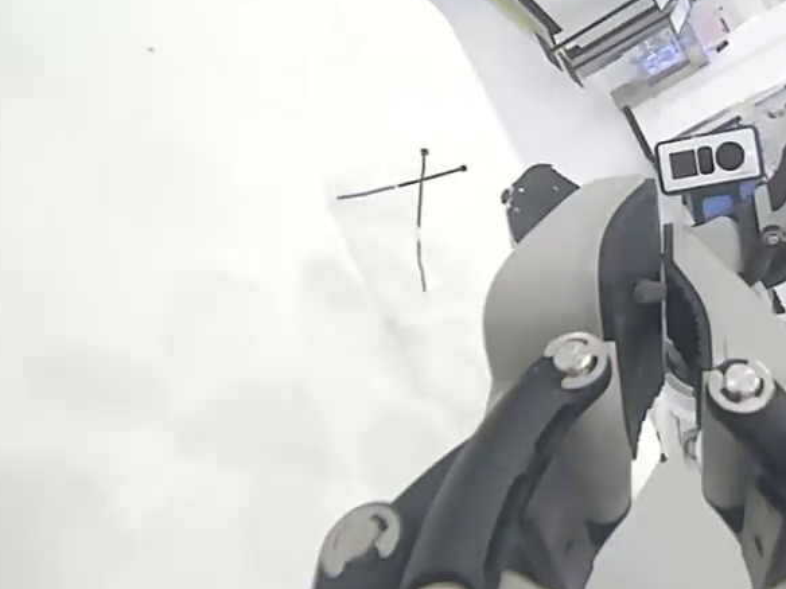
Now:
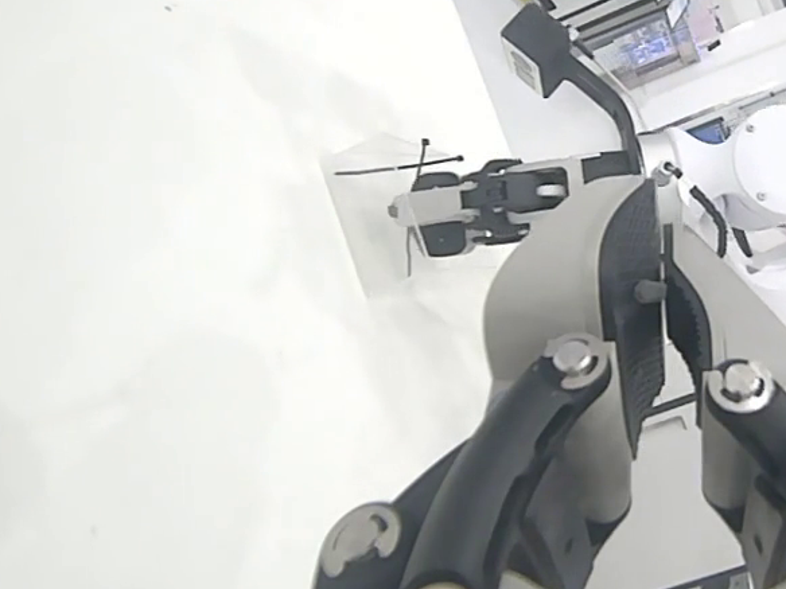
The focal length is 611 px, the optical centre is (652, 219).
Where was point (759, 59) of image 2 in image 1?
[769, 54]
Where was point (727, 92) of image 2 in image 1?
[741, 90]
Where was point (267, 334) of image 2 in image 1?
[279, 365]
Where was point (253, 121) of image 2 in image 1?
[249, 154]
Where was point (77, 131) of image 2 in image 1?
[60, 174]
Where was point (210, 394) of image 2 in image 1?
[222, 431]
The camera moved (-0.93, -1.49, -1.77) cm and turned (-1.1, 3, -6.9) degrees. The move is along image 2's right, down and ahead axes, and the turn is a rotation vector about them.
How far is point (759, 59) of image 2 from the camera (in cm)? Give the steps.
Same point in image 1: (769, 54)
Lens distortion: small
Corrected for the turn = (769, 54) rotated by (1.1, -3, 6.9) degrees = (756, 56)
Parallax in x = 756 - 759 = -3 px, too small to triangulate
Depth: about 361.6 cm
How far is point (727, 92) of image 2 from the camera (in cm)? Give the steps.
Same point in image 1: (741, 90)
Lens distortion: small
Corrected for the turn = (741, 90) rotated by (1.1, -3, 6.9) degrees = (724, 88)
Parallax in y = 88 - 92 = -4 px, too small to triangulate
Depth: about 370.1 cm
